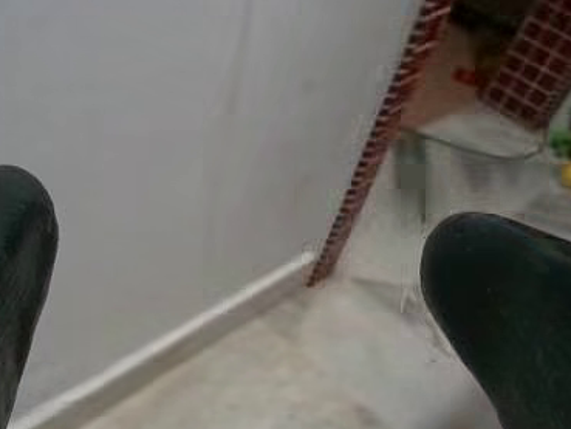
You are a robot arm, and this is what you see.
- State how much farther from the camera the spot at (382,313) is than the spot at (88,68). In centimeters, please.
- 66.0cm
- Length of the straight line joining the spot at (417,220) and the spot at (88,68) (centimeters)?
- 96.9cm
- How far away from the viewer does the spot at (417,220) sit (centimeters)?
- 135.7cm
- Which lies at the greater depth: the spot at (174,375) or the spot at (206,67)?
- the spot at (174,375)
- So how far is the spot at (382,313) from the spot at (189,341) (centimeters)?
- 37.8cm
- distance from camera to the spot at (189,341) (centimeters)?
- 95.6cm
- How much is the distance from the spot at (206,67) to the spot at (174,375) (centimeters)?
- 54.3cm
